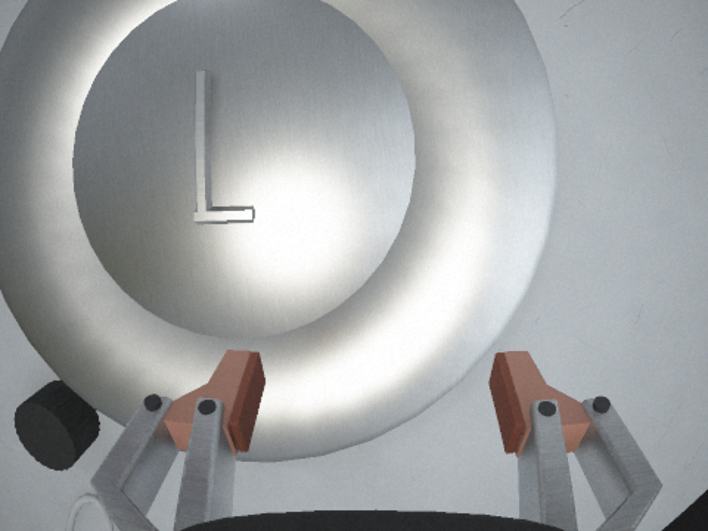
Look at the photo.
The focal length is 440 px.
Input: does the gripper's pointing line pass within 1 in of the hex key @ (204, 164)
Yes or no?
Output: no
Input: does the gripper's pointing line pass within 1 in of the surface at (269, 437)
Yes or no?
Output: no
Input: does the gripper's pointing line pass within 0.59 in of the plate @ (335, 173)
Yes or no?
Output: no
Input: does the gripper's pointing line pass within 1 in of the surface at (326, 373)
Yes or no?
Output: no
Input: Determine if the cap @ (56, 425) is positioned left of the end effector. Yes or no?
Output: yes
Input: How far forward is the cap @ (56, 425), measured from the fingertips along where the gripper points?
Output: 1.1 cm forward.
